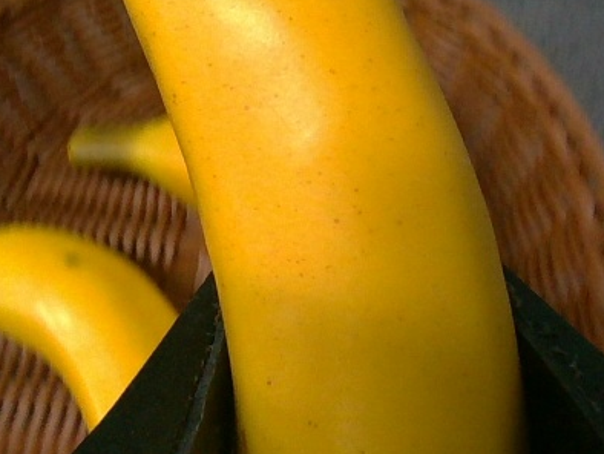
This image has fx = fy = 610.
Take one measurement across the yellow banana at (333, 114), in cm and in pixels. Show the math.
True size ≈ 3.4 cm
Endpoints: (184, 155), (438, 87)
Size in pixels = √((438 − 184)² + (155 − 87)²) = 263 px
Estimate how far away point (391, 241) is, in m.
0.07
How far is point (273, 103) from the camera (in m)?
0.07
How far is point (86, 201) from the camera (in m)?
0.24
